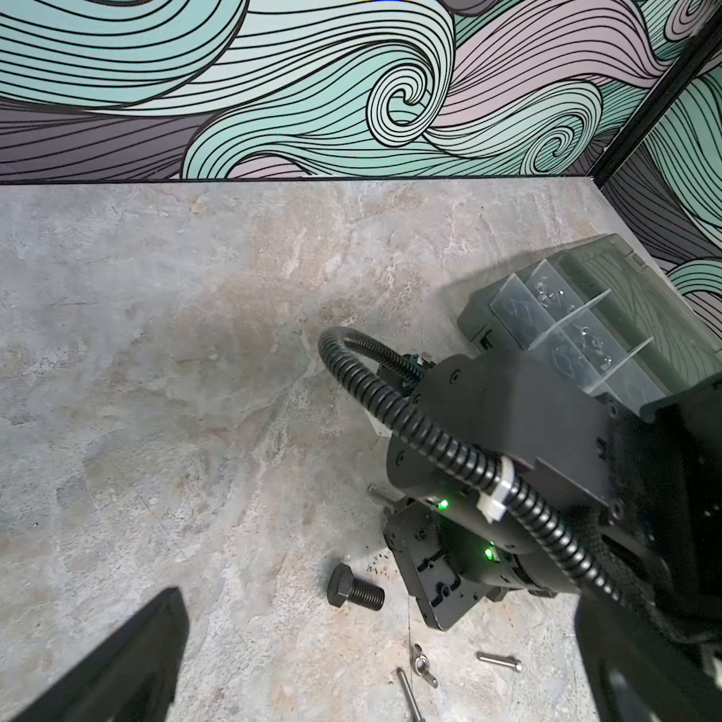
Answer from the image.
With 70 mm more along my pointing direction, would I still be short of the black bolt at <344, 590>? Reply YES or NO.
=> YES.
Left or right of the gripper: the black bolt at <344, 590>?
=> left
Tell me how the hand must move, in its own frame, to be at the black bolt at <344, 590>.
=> 28 mm to the left / 176 mm down / 130 mm forward.
